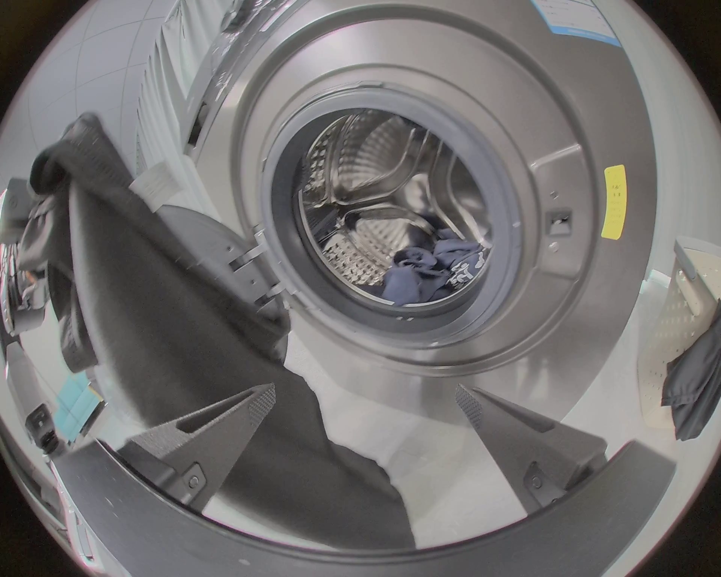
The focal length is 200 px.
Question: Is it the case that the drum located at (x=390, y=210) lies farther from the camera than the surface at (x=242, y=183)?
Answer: Yep.

